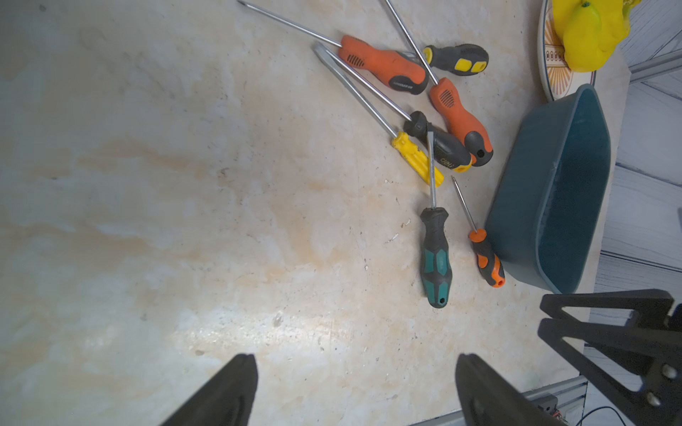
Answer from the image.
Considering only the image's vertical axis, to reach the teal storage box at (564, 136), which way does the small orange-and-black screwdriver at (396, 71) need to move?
down
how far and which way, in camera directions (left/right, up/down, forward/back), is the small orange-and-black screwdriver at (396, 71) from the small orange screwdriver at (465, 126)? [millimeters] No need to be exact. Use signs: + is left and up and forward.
(+80, +26, -46)
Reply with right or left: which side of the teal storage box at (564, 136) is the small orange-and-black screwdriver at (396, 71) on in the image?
left
